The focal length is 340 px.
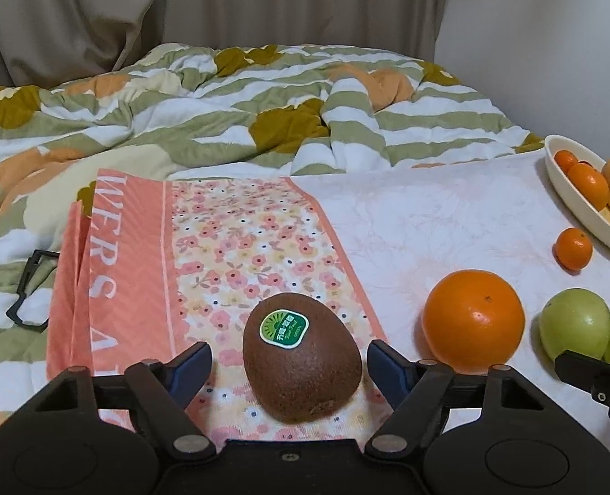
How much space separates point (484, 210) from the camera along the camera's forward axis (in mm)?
265

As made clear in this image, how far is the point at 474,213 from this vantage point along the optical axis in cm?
26.0

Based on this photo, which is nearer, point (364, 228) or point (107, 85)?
point (364, 228)

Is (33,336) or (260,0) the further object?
(260,0)

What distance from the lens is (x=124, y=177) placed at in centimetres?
25.4

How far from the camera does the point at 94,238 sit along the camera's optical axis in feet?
0.660

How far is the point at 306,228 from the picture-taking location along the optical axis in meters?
0.233

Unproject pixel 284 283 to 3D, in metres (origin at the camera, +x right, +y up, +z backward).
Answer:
(-0.013, -0.022, -0.203)

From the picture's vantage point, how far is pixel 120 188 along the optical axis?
0.802ft

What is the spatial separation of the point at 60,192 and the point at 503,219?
62.0 cm

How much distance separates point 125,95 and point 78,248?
2.203 ft

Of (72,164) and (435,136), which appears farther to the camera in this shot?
(435,136)

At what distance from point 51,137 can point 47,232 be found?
29.9 cm

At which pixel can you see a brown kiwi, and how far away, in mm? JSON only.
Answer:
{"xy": [301, 358], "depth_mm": 132}

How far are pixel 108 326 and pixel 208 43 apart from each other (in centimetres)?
124.9

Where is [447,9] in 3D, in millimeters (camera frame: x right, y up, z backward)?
(585, 980, -1023)

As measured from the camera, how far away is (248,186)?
0.290 metres

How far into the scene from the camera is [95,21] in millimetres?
737

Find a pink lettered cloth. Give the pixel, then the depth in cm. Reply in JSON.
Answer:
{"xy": [110, 272], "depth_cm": 19.5}
